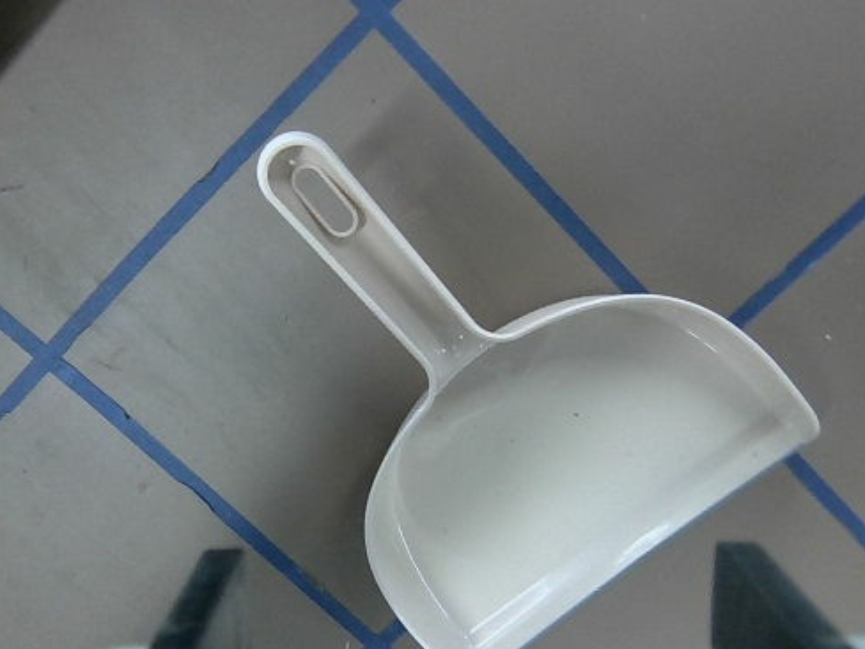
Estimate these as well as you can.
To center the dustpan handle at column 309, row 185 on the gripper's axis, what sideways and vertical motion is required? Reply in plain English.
You'd move 7.2 cm left and 6.7 cm up.
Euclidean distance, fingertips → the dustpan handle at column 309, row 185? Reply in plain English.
It measures 28.3 cm.
